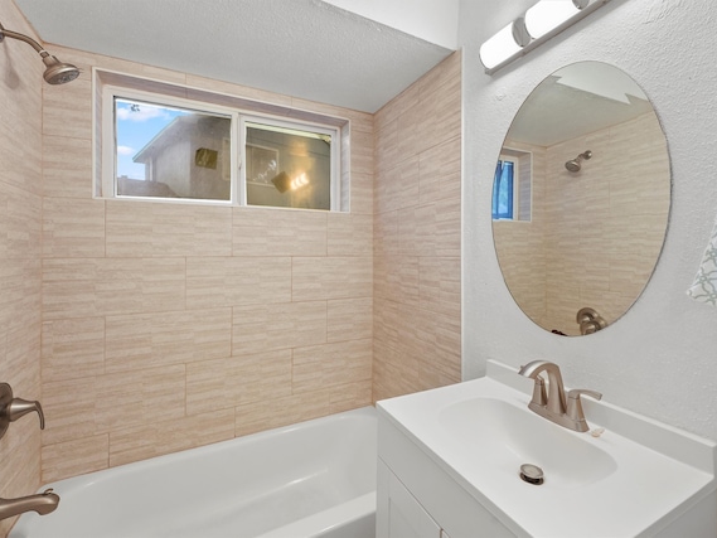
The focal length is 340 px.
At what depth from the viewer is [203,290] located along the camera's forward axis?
5.81ft

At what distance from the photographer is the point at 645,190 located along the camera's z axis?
2.83ft

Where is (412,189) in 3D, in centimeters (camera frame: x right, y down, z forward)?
(29, -42, 178)

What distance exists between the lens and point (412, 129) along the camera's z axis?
5.83 ft

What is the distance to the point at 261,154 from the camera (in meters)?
2.03

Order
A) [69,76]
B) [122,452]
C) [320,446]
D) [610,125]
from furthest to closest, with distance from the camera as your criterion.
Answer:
1. [320,446]
2. [122,452]
3. [69,76]
4. [610,125]

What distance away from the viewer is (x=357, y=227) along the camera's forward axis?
2128 mm

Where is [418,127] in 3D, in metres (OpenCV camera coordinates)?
(0.31, -0.72, 1.73)

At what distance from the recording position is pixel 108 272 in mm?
1603

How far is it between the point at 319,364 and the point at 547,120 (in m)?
1.67

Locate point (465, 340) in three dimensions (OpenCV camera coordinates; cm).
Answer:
(47, 32, 147)

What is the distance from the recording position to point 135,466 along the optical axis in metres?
1.65

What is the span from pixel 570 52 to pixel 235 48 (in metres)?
1.33

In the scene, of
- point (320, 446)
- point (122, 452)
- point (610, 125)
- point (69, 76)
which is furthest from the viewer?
point (320, 446)

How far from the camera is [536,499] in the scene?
26.8 inches

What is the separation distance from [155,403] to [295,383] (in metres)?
0.69

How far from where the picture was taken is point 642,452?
832 mm

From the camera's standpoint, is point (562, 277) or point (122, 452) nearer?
point (562, 277)

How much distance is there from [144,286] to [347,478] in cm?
146

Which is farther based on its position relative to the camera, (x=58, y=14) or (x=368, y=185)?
(x=368, y=185)

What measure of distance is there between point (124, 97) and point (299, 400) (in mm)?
1841

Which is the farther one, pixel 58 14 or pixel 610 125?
pixel 58 14

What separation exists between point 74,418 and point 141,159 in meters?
1.26
